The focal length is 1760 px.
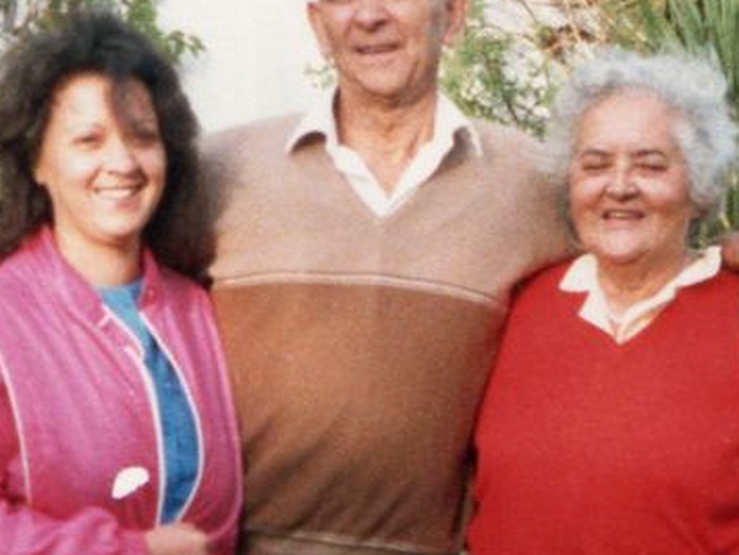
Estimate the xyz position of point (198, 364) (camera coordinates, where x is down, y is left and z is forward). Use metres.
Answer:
(0.17, 0.34, 3.48)

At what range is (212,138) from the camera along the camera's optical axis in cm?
396

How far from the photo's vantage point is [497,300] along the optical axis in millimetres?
3688

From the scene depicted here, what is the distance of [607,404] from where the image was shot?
135 inches

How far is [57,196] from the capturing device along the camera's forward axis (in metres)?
3.39

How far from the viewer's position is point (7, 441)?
3.14 metres

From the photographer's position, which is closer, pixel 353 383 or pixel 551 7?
pixel 353 383

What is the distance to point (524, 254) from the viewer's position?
374cm

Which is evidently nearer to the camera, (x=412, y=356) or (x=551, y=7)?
(x=412, y=356)

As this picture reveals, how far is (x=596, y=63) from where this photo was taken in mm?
3691

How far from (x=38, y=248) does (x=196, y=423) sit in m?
0.46

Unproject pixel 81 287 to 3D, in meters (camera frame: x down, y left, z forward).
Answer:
(0.02, 0.54, 3.33)

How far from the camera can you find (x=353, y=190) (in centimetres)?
375

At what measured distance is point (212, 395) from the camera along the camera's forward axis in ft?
11.4

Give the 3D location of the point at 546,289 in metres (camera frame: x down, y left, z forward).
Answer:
(0.03, -0.37, 3.70)

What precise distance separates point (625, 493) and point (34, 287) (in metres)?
1.18

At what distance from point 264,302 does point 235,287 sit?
0.27ft

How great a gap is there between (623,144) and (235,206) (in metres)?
0.84

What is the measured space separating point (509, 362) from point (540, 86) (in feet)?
16.0

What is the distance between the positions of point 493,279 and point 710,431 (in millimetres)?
596

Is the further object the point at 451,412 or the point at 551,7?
the point at 551,7
